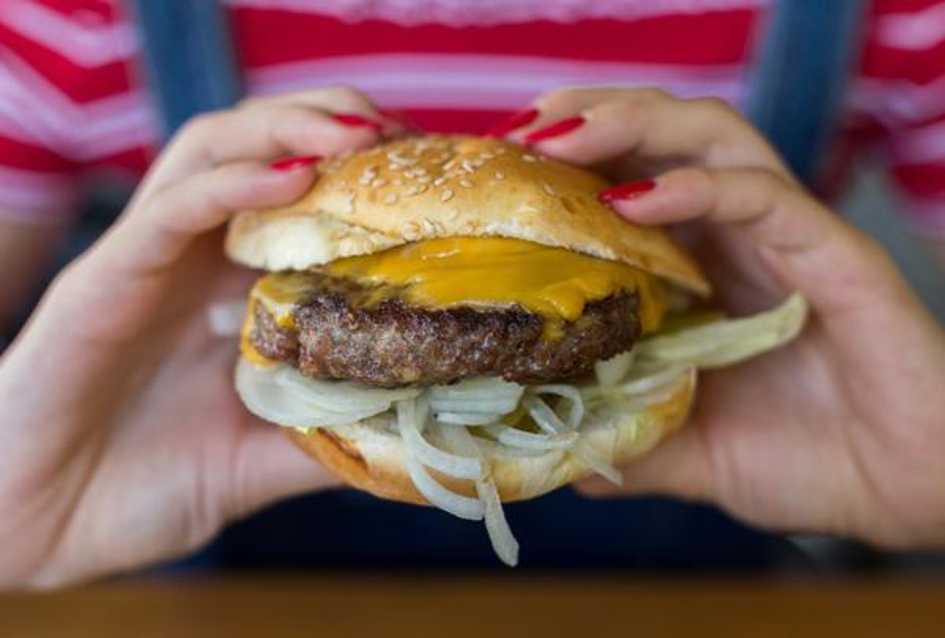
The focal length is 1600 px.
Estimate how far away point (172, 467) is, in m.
0.427
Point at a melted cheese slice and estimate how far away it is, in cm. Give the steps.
Position in the image: (476, 279)
Opposite edges: (262, 279), (659, 285)
Size in the image = sqrt((659 - 262)^2 + (285 - 279)^2) = 397 px
True size: about 9.2 cm
Distance = focal length * true size / size in the image = 1600 * 9.2 / 397 = 37.1 cm
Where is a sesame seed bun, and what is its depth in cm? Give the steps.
Position in the image: (449, 207)
Opposite edges: (237, 216), (700, 273)
Size in the image = sqrt((700 - 237)^2 + (273 - 216)^2) = 466 px
True size: about 11.0 cm
Distance = focal length * true size / size in the image = 1600 * 11.0 / 466 = 37.8 cm
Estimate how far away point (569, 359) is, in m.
0.372
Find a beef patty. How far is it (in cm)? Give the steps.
Position in the image: (435, 339)
Opposite edges: (249, 336), (630, 342)
Size in the image = sqrt((630 - 249)^2 + (342 - 336)^2) = 381 px
True size: about 8.9 cm
Distance = focal length * true size / size in the image = 1600 * 8.9 / 381 = 37.4 cm
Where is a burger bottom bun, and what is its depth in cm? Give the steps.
Position in the image: (506, 467)
Opposite edges: (301, 448), (682, 422)
Size in the image = sqrt((682 - 301)^2 + (448 - 422)^2) = 382 px
True size: about 9.0 cm
Distance = focal length * true size / size in the image = 1600 * 9.0 / 382 = 37.7 cm
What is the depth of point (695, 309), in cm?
43.7
